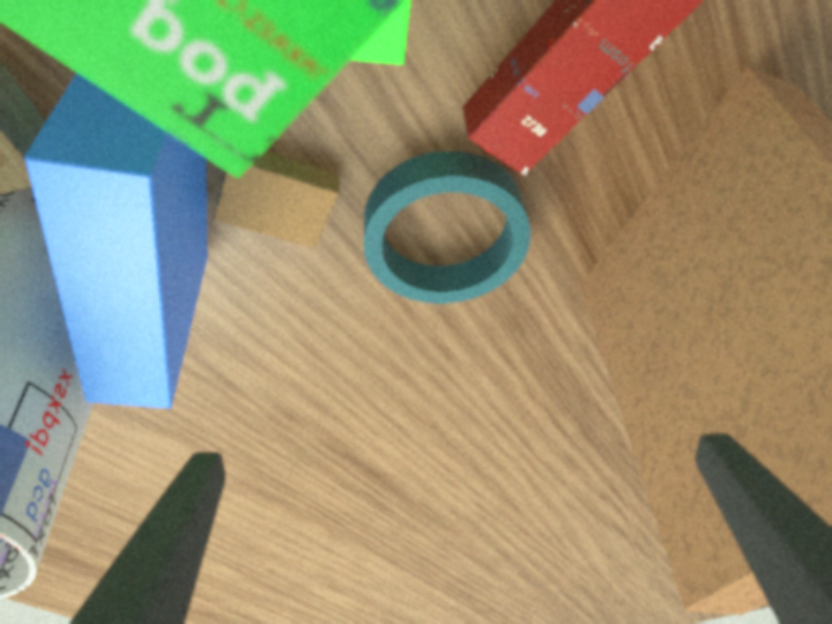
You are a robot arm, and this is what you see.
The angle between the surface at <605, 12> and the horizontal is 0 degrees.
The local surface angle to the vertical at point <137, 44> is 90 degrees.
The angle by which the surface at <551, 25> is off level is 90 degrees.
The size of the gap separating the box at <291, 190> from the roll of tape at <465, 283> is 2.0 cm.
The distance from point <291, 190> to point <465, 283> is 12.2 cm.
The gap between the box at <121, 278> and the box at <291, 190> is 0.6 cm.
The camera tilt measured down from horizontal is 43 degrees.
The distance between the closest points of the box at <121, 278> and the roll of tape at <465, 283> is 8.9 cm.
